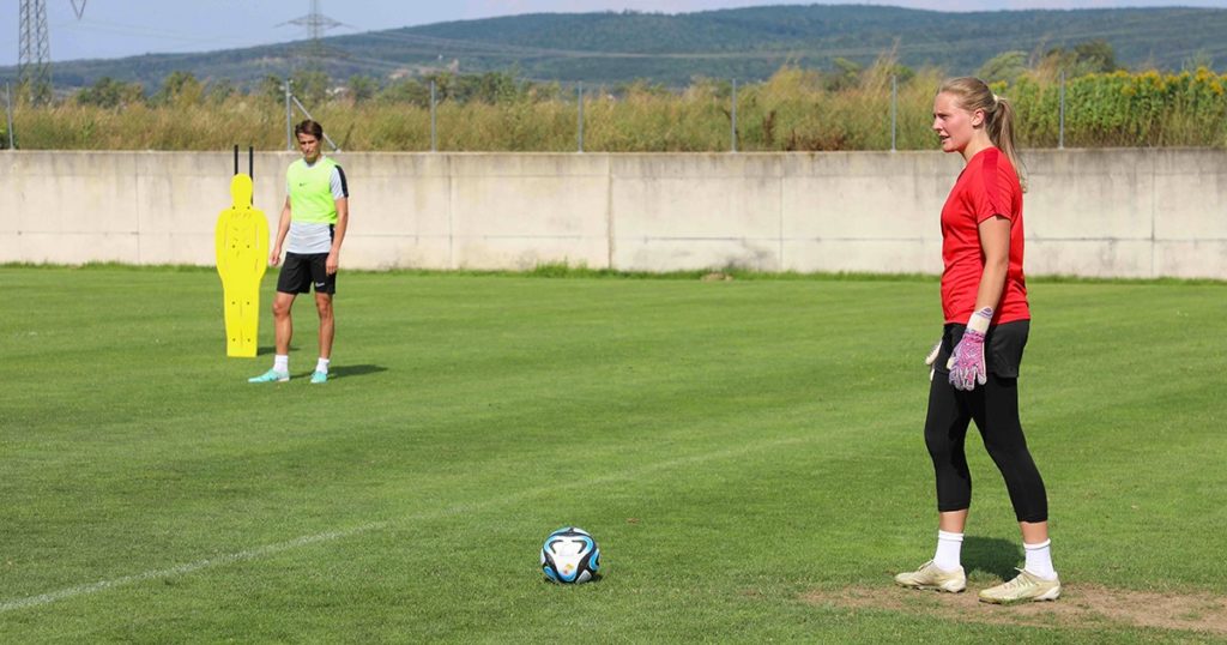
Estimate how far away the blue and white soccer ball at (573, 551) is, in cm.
741.4
